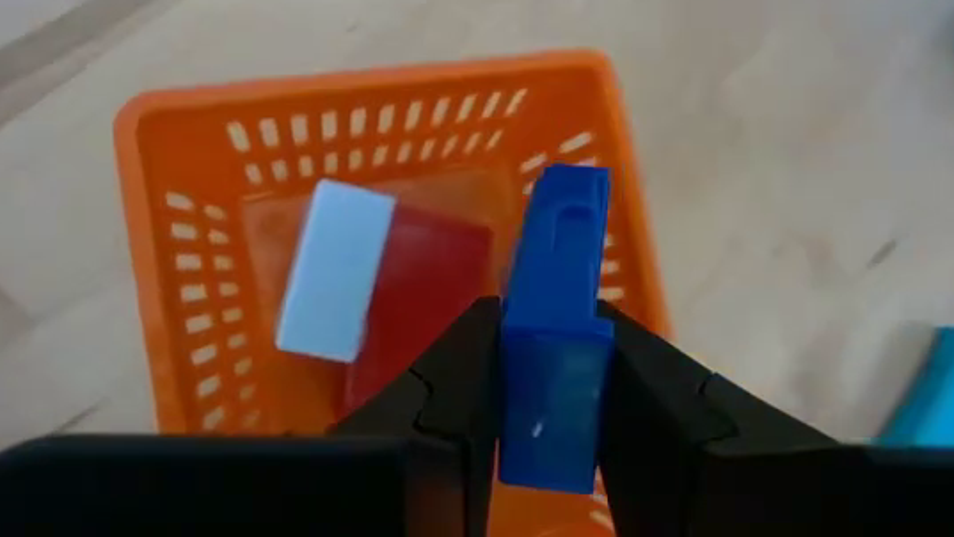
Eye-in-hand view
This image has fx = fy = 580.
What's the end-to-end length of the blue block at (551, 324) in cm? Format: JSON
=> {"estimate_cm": 5.1}
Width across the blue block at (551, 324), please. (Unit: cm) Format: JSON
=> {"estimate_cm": 1.6}
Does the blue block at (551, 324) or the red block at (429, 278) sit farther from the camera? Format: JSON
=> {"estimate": "red block"}
